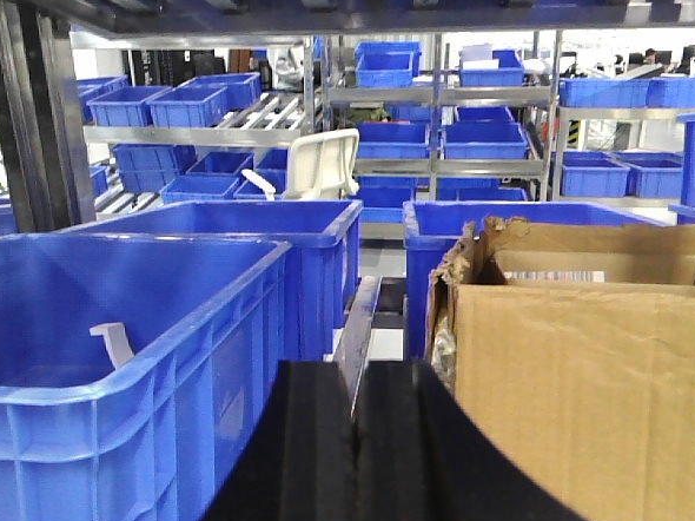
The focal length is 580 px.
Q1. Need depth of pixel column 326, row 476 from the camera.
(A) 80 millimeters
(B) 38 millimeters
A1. (A) 80 millimeters

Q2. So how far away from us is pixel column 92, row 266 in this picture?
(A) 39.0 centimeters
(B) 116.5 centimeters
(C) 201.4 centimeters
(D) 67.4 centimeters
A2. (D) 67.4 centimeters

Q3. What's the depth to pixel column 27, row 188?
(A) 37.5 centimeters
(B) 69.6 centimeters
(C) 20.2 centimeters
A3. (B) 69.6 centimeters

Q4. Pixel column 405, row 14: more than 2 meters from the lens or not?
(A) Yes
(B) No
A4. (B) No

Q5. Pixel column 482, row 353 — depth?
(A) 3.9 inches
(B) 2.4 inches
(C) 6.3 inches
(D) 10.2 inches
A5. (D) 10.2 inches

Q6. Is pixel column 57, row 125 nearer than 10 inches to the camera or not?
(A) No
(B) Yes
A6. (A) No

